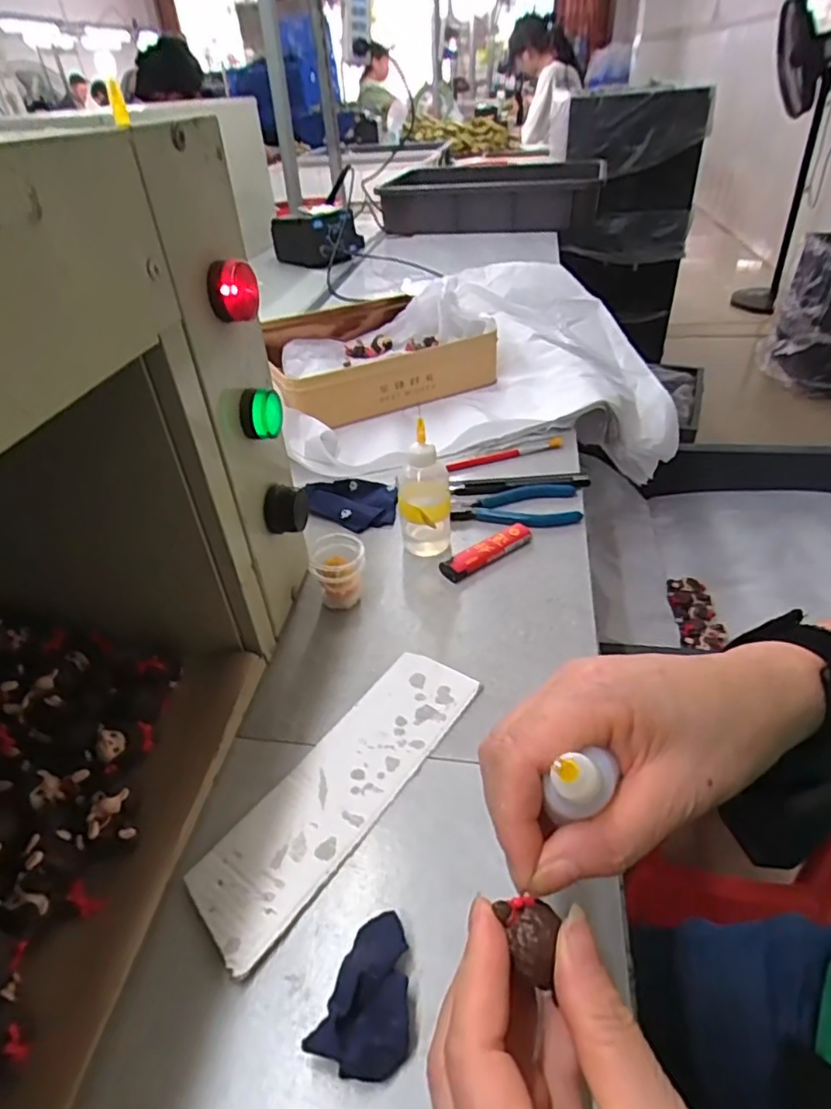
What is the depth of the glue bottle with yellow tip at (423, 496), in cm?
44.9
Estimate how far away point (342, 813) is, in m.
0.315
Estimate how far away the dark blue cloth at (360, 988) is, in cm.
23.7
